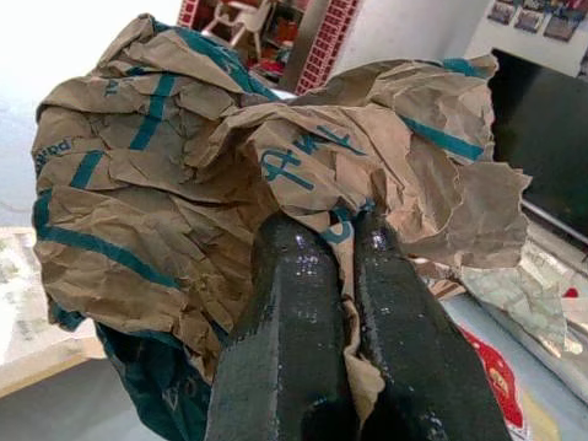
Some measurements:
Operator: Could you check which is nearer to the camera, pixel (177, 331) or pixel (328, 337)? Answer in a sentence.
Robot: The nearer one is pixel (328, 337).
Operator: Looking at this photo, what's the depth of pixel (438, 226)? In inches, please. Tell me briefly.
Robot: Approximately 4.6 inches.
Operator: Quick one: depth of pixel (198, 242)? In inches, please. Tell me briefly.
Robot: Roughly 4.5 inches.
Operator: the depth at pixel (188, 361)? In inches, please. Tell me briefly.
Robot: Roughly 4.3 inches from the viewpoint.
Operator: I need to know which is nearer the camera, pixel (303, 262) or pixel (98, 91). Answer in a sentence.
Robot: It looks like pixel (303, 262) is nearer.
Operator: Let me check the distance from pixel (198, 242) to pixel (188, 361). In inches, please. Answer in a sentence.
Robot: That's roughly 1.0 inches.
